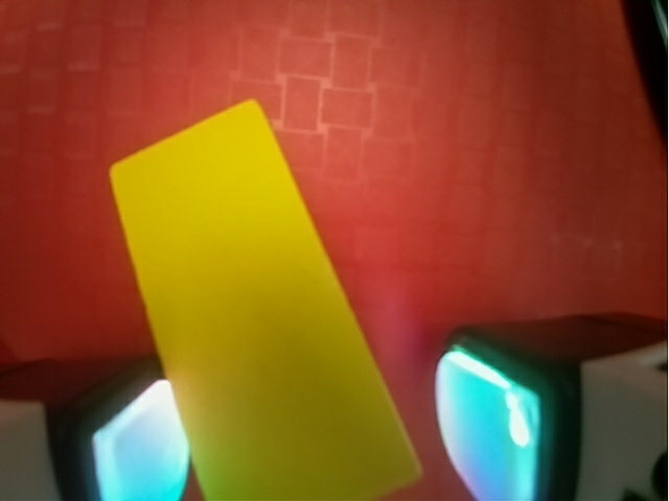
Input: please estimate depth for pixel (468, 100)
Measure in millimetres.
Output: 74 mm
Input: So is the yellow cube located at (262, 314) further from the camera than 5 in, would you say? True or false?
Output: false
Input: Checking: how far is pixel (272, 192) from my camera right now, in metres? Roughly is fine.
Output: 0.07 m
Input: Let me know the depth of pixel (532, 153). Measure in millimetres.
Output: 76 mm
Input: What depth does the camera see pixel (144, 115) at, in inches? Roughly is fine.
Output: 3 in
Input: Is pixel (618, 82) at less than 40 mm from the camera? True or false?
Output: false
